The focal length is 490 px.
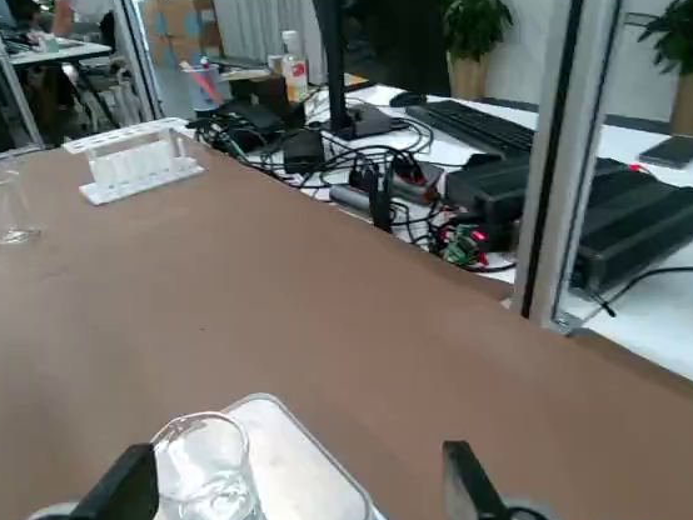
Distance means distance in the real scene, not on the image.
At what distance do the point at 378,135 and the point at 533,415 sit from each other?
33.54 inches

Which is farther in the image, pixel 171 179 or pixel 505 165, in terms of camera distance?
pixel 171 179

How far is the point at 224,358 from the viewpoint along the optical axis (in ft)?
1.580

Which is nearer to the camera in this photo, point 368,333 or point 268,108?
point 368,333

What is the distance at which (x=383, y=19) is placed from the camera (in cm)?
101.3

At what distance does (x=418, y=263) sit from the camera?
0.616m

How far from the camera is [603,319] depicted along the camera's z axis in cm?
51.6

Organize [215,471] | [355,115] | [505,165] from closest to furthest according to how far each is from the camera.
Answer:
[215,471], [505,165], [355,115]

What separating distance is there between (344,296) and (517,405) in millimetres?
227

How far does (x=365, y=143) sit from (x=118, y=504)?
1.044m

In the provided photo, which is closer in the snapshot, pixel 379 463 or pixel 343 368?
pixel 379 463

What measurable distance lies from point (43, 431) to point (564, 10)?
1.787 ft

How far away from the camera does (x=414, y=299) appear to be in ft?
1.803

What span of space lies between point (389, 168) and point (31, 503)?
594 mm

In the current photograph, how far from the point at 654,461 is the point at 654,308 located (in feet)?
0.729

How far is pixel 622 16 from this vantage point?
1.183 feet

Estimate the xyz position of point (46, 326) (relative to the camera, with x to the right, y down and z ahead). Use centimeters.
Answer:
(-34.8, 7.8, 54.6)

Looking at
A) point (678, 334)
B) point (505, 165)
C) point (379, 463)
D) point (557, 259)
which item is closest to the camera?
point (379, 463)

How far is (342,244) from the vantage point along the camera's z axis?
0.671m

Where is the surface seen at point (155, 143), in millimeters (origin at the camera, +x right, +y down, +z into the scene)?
(-363, -222, 912)

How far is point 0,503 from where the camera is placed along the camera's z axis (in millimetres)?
353

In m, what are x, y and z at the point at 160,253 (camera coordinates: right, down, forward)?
(-0.265, -0.010, 0.682)

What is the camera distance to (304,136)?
1.042 m
